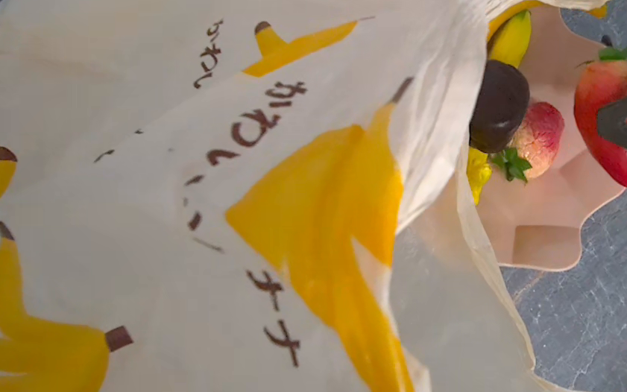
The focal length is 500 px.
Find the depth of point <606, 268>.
41.4 centimeters

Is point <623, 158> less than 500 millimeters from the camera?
yes

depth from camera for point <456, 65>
9.4 centimeters

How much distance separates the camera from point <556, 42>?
39.0 centimeters

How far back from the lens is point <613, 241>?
42.2 centimeters

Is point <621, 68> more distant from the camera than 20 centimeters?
yes

